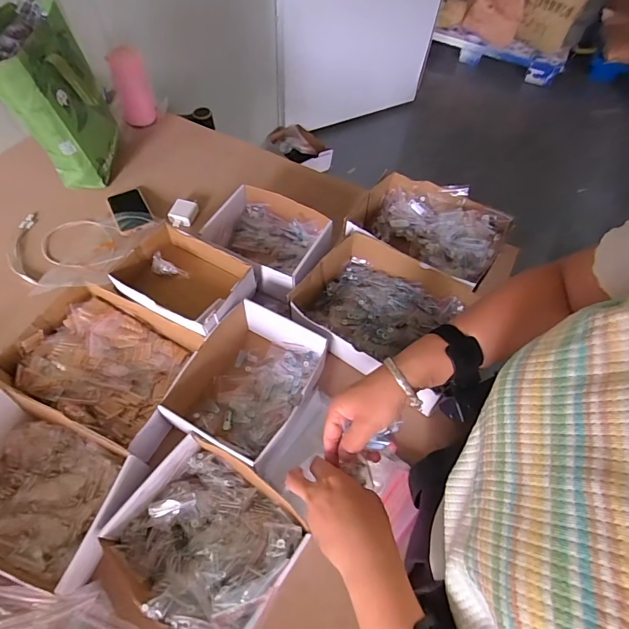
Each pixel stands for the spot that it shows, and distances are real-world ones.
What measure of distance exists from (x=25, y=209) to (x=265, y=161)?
0.543m

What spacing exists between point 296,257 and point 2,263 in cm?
59.5

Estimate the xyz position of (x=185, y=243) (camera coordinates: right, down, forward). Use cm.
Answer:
(-24.4, -13.4, 75.5)

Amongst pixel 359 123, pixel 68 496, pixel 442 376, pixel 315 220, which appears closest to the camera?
pixel 442 376

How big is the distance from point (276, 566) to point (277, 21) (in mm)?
2216

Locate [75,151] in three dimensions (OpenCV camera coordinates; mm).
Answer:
(-501, -343, 837)

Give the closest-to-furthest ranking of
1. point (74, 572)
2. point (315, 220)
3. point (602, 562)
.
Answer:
1. point (602, 562)
2. point (74, 572)
3. point (315, 220)

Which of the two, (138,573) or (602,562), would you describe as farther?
(138,573)

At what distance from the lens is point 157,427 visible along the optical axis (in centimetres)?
59.1

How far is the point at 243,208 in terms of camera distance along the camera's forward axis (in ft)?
2.792

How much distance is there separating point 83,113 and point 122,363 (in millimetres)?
549

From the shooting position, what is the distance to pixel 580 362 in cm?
25.7

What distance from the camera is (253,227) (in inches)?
34.16

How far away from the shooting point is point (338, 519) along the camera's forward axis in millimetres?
375

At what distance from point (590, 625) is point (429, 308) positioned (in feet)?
2.020

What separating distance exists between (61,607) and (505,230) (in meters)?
0.890

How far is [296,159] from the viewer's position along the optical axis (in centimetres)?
193.3

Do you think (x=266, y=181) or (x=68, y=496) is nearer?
(x=68, y=496)

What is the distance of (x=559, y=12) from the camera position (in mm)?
2147

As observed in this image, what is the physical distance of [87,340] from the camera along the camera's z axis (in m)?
0.694

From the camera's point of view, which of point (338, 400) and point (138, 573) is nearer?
point (338, 400)

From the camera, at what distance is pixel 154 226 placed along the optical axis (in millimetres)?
839

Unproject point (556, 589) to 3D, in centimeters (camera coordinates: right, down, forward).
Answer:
(12.5, 14.2, 20.6)
